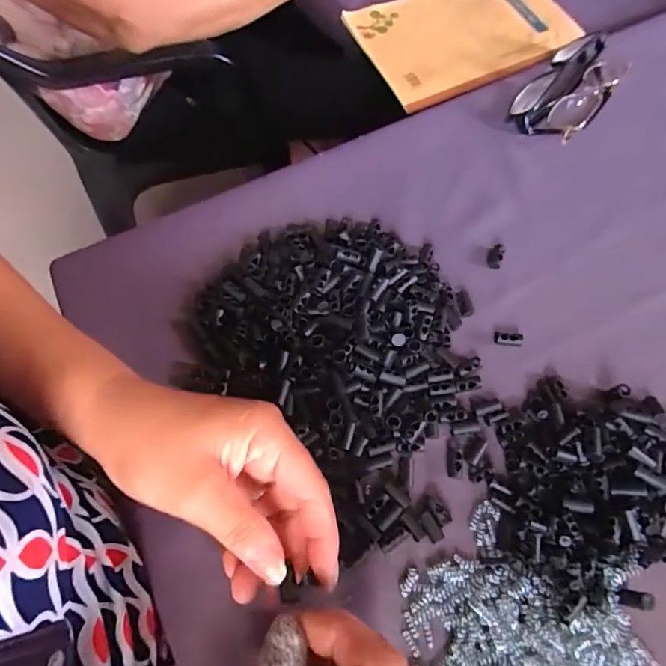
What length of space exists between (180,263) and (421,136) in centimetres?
23.5

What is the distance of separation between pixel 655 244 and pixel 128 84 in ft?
2.06

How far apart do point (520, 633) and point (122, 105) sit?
27.83 inches

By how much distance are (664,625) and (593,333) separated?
0.18 metres

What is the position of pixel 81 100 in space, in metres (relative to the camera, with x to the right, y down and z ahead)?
(-0.329, -0.305, 0.618)

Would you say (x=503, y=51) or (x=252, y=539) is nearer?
(x=252, y=539)

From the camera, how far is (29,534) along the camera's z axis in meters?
0.19

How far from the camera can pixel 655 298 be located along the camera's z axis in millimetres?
355

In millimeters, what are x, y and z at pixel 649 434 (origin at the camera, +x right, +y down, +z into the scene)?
(205, 65, 304)

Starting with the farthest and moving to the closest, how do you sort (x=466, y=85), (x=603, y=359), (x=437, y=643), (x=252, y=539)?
(x=466, y=85) > (x=603, y=359) > (x=437, y=643) > (x=252, y=539)

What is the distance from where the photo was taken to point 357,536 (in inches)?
11.12

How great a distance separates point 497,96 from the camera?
433mm

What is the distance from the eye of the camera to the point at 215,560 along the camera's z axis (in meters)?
0.27

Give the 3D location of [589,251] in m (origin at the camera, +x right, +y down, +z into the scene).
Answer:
(0.202, -0.064, 0.371)

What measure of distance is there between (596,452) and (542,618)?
0.324 feet

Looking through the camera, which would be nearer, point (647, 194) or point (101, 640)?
point (101, 640)

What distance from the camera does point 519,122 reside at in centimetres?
41.6

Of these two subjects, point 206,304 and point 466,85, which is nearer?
point 206,304

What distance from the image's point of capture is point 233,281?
13.42 inches

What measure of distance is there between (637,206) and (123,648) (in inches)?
18.57

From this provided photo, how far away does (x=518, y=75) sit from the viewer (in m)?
0.45

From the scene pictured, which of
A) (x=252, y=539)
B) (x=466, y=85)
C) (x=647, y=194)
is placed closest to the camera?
(x=252, y=539)

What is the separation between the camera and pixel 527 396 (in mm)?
322
